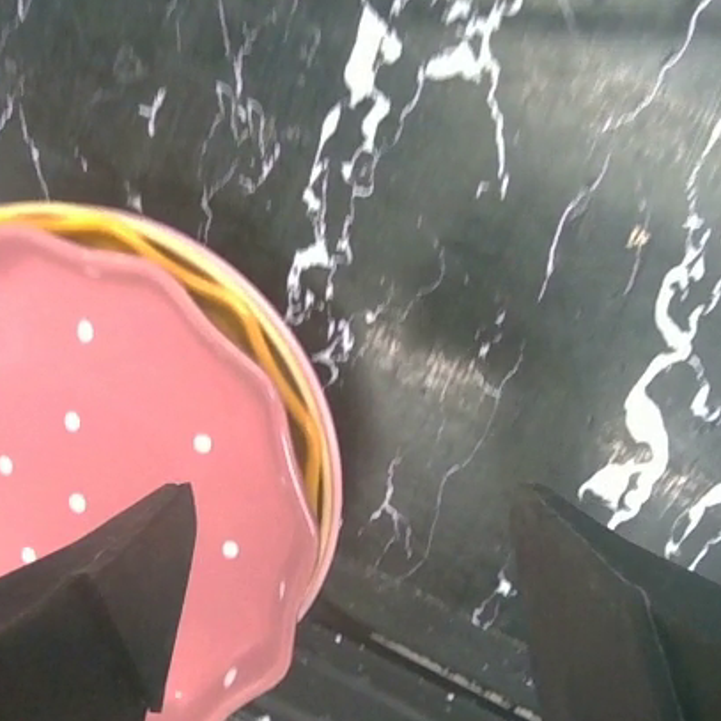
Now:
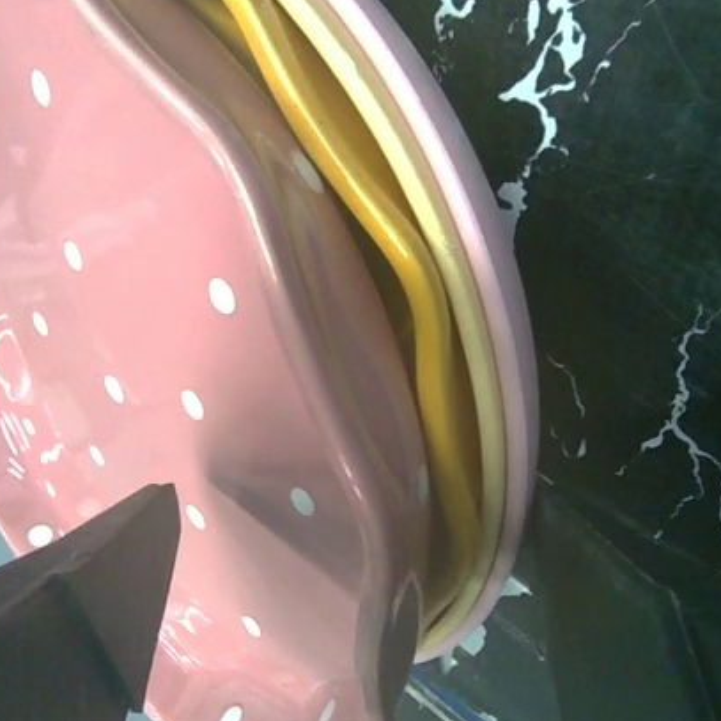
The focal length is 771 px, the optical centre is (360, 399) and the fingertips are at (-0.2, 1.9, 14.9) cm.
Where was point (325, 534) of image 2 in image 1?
[247, 564]
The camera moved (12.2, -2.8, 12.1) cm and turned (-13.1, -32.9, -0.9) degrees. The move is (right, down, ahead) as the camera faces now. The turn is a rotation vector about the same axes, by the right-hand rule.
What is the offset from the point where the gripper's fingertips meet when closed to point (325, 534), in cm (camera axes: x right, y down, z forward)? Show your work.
Match in image 1: (247, 564)
Lens distortion: small
Without the rotation = (247, 564) rotated by (13.1, 32.9, 0.9) degrees = (710, 388)
Disparity in x = 710 - 325 = 385 px
Pixels from centre = 710 - 360 = 350 px
Depth = (focal length · move right - pixels from centre · move ahead) / disparity = (771 · 12.2 - 350 · 12.1) / 385 = (9406.2 - 4235) / 385 = 5171.2 / 385 = 13.4 cm
Right of the camera = (x - centre x) · depth / focal length = (325 - 360) · 13.4 / 771 = -0.6 cm
Down from the camera = (y - centre y) · depth / focal length = (534 - 399) · 13.4 / 771 = 2.3 cm
From the fingertips = (right, down, depth) - fingertips = (-0.6, 2.3, 13.4) - (-0.2, 1.9, 14.9) = (-0.4, 0.4, -1.5) cm
Would the fingertips close on that exact spot? yes
